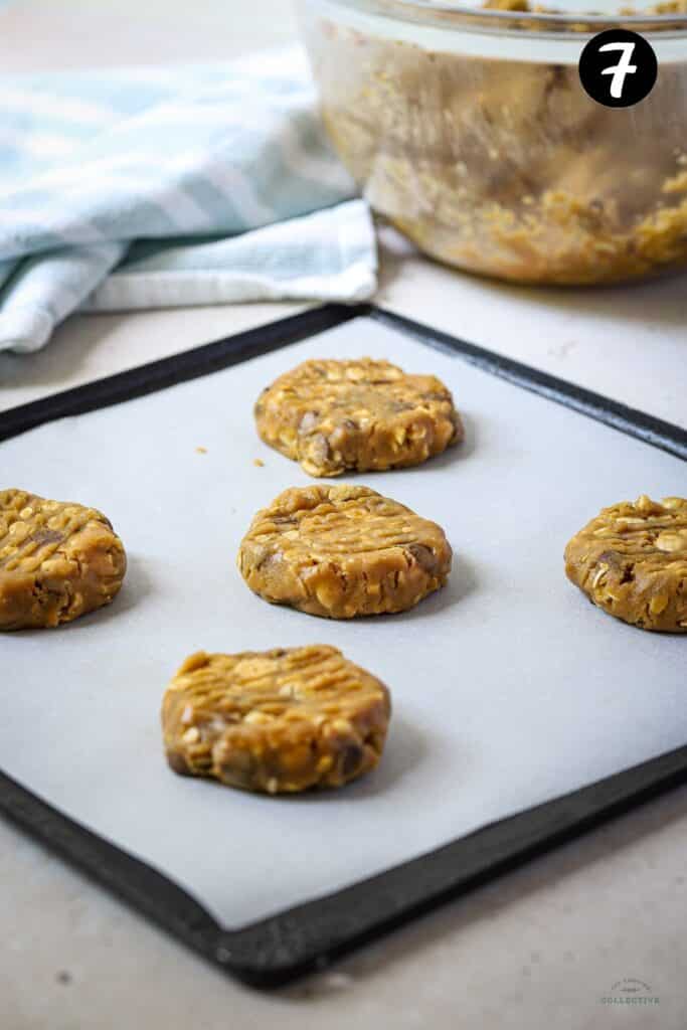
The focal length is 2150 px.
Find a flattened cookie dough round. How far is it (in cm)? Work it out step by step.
Pixel: (275, 718)
Opposite edges: (162, 718), (388, 720)
Apparent size = √((388 − 162)² + (720 − 718)²) = 226 px
True size ≈ 7.3 cm
Distance from the camera = focal length × true size / apparent size = 2150 × 7.3 / 226 = 69.4 cm
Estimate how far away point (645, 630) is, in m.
0.77
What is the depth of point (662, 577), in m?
0.76
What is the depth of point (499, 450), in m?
0.89
